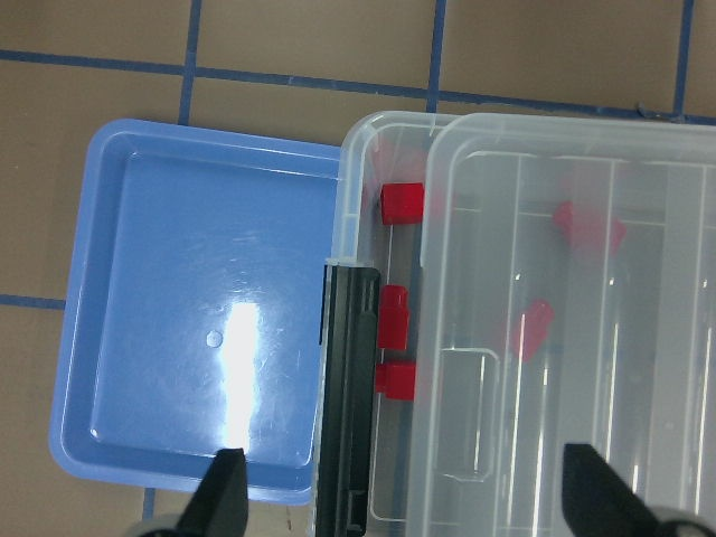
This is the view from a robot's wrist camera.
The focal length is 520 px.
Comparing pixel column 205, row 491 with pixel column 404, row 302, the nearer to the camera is pixel column 205, row 491.
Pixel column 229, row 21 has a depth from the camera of 50 centimetres.
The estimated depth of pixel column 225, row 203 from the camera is 49 centimetres.
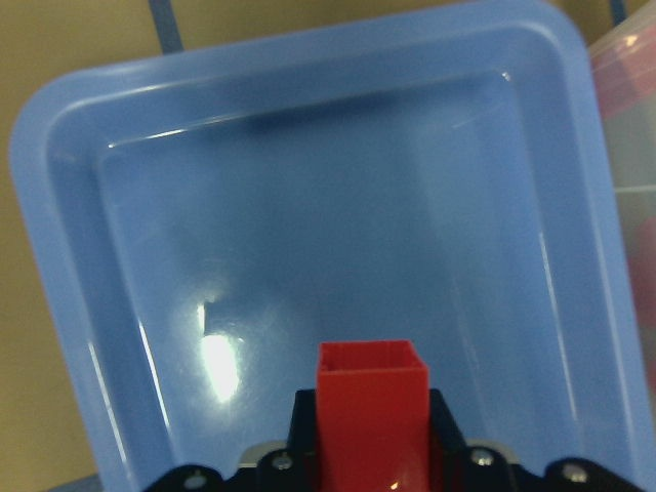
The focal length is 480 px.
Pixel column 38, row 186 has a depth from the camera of 19 centimetres.
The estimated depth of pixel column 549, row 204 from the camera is 25 centimetres.
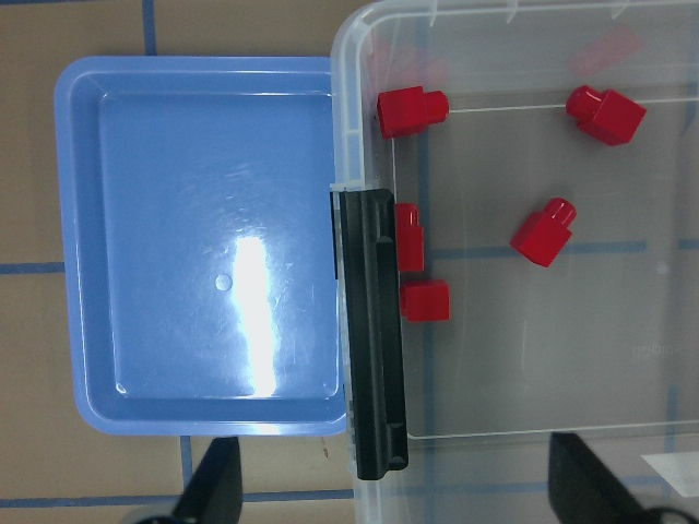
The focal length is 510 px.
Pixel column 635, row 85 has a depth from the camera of 44 centimetres.
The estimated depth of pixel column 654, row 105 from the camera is 44 centimetres.
